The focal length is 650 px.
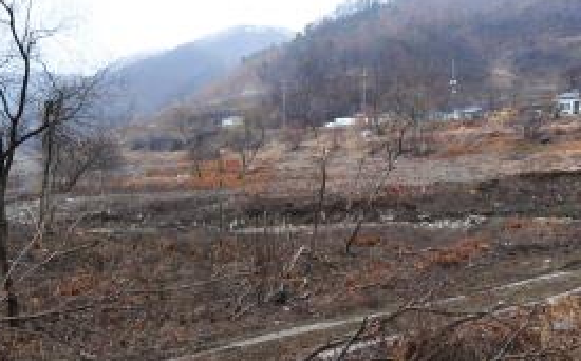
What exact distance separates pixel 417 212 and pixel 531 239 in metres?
9.65

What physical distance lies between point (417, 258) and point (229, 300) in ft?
23.3

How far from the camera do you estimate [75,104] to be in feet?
54.1

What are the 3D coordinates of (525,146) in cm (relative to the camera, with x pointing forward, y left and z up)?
(5572, -2110, 307)

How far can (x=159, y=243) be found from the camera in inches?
1056

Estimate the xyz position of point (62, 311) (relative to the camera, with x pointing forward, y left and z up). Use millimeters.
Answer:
(5223, 1655, -993)

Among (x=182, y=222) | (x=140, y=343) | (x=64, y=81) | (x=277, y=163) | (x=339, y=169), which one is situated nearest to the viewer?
(x=140, y=343)

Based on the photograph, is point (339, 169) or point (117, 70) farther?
point (339, 169)

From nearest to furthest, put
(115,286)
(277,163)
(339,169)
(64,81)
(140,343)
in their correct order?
1. (140,343)
2. (64,81)
3. (115,286)
4. (339,169)
5. (277,163)

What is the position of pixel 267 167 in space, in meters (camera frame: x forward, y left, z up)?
(61.87, 1.81, 1.09)

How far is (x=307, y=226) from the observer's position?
30496 millimetres

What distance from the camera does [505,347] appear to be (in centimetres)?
814

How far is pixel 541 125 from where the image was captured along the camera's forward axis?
210ft

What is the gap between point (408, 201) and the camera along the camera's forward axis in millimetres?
33558

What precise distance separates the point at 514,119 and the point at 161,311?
221 feet

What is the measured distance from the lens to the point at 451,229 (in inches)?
1044

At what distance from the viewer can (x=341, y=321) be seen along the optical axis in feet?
45.9

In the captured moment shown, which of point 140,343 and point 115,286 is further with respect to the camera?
point 115,286

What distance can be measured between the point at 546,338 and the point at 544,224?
17618mm

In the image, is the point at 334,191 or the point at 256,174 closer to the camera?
the point at 334,191

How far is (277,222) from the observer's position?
109 ft

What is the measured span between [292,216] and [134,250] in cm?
1043

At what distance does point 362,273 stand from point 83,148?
26.5 ft
